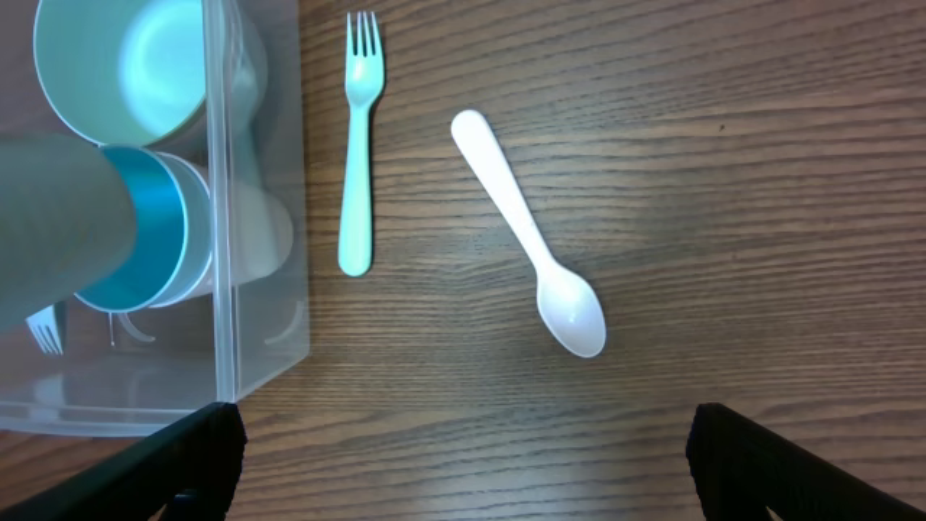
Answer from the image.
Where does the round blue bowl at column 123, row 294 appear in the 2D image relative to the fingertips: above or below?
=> The round blue bowl at column 123, row 294 appears above the fingertips in the 2D image.
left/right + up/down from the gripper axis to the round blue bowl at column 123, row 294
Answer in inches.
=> Move the gripper 5.8 in to the left and 1.1 in down.
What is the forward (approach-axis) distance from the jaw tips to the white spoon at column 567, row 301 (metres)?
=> I'd say 0.161 m.
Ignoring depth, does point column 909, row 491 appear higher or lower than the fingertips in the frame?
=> In the frame, point column 909, row 491 appears lower than the fingertips.
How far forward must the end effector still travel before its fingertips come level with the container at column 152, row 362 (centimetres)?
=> Around 19.5 cm to go.
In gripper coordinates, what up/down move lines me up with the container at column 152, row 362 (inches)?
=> The gripper's vertical error to the container at column 152, row 362, expressed in its own frame, is 5.2 in down.
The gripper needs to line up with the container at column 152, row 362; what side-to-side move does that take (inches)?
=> Around 8.6 in to the left.
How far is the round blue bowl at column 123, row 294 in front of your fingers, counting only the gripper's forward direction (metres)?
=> 0.105 m ahead.
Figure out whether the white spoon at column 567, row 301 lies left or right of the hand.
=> Right!
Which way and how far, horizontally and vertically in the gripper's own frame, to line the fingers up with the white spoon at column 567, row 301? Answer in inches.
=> To center the white spoon at column 567, row 301 on the tool axis, the gripper moves 2.4 in to the right and 2.4 in down.
